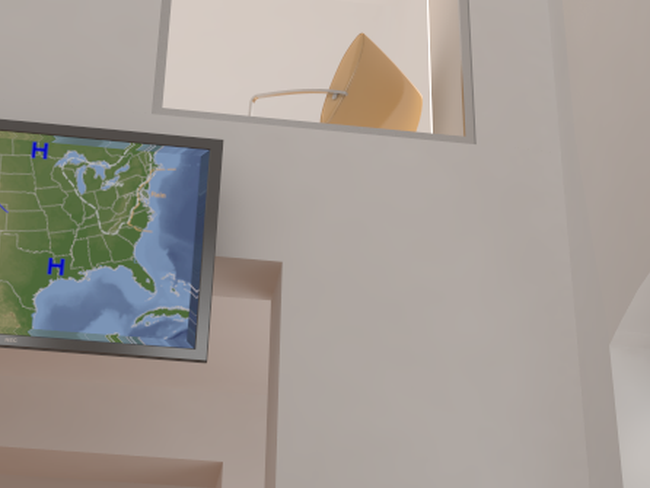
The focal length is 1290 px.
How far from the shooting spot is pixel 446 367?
15.6ft

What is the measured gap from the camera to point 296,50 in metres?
5.32

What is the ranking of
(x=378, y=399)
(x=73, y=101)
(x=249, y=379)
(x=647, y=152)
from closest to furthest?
(x=647, y=152), (x=378, y=399), (x=73, y=101), (x=249, y=379)

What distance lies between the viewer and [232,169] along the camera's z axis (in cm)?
499

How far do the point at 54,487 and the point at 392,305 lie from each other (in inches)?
187

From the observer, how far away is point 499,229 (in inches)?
199

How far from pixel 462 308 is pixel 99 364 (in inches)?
104

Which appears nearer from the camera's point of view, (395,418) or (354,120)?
(395,418)

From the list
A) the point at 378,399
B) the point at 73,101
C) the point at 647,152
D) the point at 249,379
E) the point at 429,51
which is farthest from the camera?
the point at 249,379

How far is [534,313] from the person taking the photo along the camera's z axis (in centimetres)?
491

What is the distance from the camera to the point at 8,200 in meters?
4.56

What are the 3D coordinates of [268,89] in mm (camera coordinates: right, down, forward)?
(-228, -624, 5212)

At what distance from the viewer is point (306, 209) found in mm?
4963

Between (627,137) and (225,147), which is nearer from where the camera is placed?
(627,137)

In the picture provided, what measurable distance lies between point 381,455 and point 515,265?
3.12ft

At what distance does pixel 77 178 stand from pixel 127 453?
2685mm

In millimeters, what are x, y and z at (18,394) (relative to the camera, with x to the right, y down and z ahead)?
(-1668, 816, 6972)

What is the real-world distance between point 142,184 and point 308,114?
0.86m

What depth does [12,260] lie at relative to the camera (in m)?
4.52

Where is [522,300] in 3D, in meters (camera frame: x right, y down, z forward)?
(0.75, 0.21, 4.93)

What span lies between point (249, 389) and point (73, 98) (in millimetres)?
2585

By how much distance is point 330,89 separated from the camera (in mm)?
5260

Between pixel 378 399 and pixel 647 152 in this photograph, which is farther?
pixel 378 399
